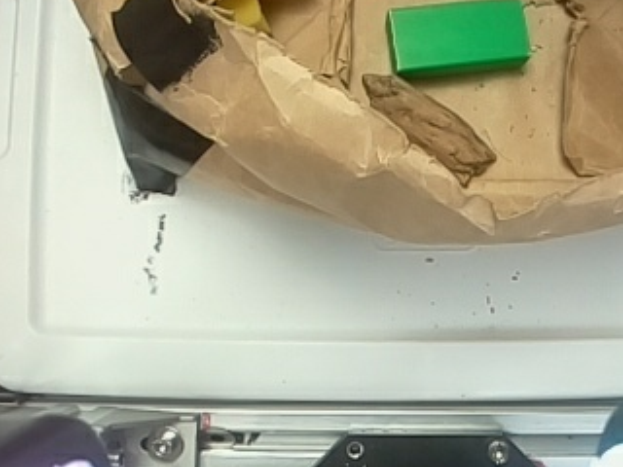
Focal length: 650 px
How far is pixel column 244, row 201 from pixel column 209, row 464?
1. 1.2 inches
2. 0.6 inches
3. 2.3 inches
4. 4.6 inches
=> 4.
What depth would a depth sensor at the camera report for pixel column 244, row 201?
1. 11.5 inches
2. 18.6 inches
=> 1.
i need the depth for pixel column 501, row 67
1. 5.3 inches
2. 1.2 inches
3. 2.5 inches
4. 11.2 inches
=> 4.
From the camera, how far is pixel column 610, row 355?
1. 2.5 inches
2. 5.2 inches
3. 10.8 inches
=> 3.
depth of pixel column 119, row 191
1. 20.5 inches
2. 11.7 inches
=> 2.
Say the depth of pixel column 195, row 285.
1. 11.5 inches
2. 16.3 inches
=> 1.
